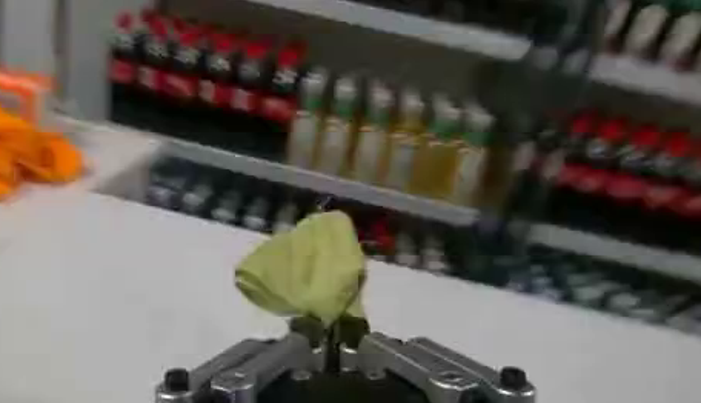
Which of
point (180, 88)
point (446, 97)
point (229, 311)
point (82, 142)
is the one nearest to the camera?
point (229, 311)

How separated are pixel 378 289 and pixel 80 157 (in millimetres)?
428

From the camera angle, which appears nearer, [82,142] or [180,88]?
[82,142]

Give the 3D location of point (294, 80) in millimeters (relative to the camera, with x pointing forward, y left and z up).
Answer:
(1083, 122, 259)

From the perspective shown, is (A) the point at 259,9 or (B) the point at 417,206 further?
(A) the point at 259,9

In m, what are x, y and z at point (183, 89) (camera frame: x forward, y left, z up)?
(1.068, 0.362, 0.241)

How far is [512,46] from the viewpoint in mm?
1048

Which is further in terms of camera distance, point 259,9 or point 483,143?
point 259,9

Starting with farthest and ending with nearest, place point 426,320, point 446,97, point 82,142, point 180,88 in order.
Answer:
point 446,97
point 180,88
point 82,142
point 426,320

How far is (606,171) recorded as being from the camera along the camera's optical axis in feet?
3.742

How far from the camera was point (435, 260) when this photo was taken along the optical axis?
1219 mm

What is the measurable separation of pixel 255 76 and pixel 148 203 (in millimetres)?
383

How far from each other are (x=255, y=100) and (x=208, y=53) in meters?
0.145

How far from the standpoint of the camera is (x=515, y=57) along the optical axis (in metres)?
1.055

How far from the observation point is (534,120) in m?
0.995

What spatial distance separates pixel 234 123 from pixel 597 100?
931 millimetres

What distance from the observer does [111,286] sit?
1.412ft

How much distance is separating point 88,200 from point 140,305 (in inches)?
8.59

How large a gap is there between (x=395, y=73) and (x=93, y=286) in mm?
1072

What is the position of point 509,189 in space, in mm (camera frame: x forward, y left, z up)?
(1039, -311, 23)

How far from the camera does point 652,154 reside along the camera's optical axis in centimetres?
114.0

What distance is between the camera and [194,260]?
0.506 meters

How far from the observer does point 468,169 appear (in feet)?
3.713
